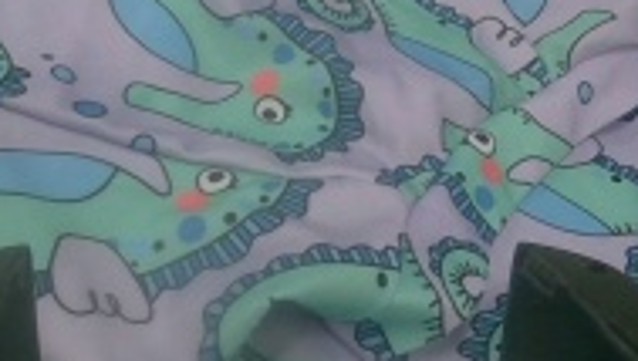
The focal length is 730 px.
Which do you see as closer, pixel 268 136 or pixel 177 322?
pixel 177 322

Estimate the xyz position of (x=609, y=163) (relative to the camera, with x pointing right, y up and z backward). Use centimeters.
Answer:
(8.1, 0.4, -22.5)

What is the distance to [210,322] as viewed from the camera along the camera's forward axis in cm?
13.6

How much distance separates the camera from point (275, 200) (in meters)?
0.162

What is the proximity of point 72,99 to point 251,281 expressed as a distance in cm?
6.7

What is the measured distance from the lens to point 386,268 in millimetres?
149

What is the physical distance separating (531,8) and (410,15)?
4.0cm

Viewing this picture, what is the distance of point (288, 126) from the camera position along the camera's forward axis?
0.194 m

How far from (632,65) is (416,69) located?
3.00 inches

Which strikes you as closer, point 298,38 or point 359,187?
point 359,187

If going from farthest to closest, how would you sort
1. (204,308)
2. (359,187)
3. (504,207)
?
(504,207) > (359,187) > (204,308)

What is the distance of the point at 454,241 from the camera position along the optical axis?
172mm

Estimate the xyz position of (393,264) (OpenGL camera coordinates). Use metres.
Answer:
(0.014, -0.017, -0.151)

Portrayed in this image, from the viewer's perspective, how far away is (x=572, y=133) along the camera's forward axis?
222 mm

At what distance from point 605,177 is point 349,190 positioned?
0.287 ft

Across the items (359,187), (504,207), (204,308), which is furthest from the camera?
(504,207)

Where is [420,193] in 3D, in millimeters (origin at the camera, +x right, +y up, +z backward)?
(23, -4, -183)

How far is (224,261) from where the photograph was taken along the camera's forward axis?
0.148 m

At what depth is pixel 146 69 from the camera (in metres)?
0.188

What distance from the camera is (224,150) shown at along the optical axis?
17.5 cm

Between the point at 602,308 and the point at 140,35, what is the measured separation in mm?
143

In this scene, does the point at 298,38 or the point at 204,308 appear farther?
the point at 298,38
